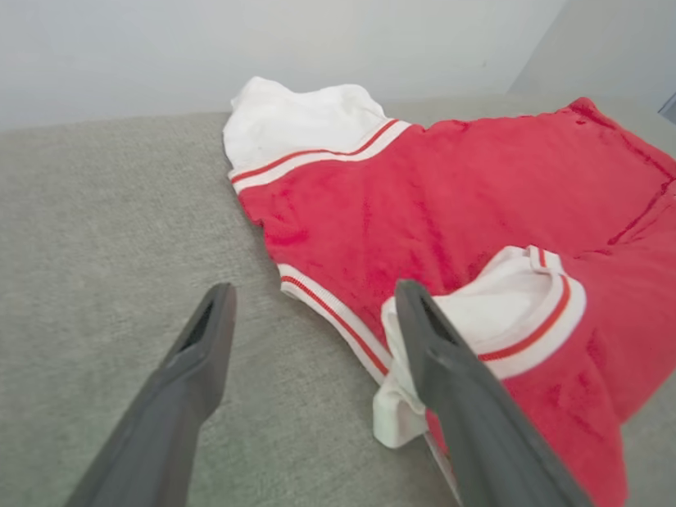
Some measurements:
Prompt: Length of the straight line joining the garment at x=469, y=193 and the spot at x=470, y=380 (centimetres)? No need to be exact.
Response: 26

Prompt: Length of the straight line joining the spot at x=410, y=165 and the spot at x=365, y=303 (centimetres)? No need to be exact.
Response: 14

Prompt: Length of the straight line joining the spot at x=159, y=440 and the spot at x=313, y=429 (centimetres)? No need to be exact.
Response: 13

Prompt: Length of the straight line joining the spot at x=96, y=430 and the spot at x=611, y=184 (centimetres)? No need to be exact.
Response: 42

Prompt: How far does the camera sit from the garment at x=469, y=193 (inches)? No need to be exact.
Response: 12

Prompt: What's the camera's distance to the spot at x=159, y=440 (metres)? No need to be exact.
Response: 0.06

